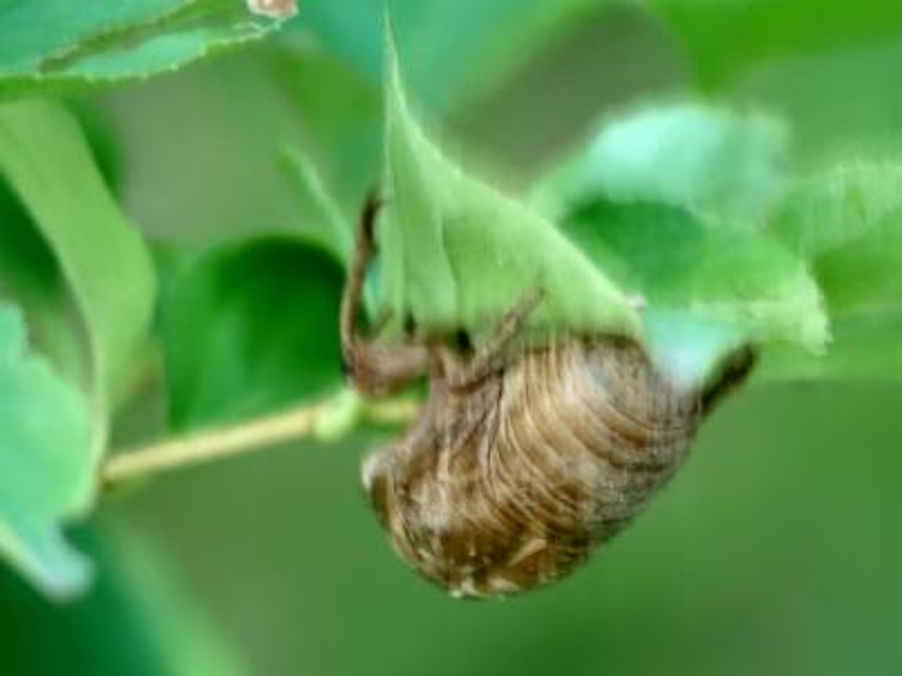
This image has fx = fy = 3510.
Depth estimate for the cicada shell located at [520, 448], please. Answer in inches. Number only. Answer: 9.5
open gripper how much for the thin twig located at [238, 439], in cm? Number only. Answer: 0.2
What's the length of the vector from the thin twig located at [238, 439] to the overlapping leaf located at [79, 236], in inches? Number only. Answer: 1.1
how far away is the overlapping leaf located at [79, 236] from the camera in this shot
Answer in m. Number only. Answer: 0.240
